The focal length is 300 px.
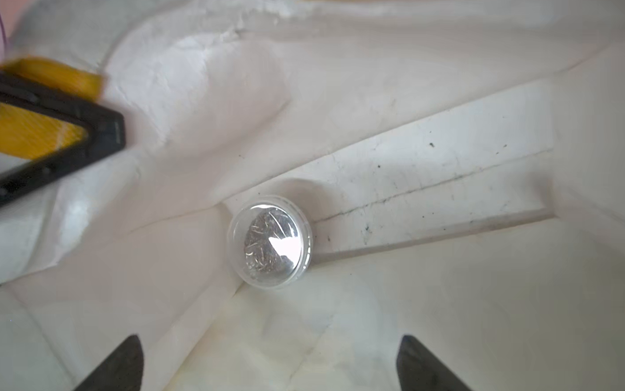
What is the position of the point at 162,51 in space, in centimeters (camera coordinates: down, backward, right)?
(-5.7, -11.6, -6.4)

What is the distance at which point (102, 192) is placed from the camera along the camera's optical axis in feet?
0.453

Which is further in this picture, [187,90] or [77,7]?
[187,90]

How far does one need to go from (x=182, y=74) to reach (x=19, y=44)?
61 millimetres

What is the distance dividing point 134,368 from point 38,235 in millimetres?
93

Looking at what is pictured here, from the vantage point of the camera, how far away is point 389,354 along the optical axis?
8.29 inches

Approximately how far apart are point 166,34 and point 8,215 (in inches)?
3.96

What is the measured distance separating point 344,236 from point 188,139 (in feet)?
0.575

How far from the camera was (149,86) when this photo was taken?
0.126 m

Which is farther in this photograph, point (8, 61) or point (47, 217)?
point (47, 217)

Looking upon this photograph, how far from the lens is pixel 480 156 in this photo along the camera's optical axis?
262 mm

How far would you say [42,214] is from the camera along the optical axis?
121mm

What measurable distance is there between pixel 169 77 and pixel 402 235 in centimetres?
22.2

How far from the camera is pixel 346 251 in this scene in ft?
0.938

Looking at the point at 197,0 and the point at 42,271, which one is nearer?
the point at 197,0

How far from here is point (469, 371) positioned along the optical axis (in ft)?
0.629

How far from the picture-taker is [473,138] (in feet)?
0.850

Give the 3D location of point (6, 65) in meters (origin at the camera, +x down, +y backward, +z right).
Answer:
(-0.049, -0.102, -0.124)

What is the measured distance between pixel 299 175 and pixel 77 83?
0.193 m

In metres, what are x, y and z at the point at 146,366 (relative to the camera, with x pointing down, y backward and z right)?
(0.097, -0.173, -0.102)

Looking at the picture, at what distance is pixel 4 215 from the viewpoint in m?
0.111
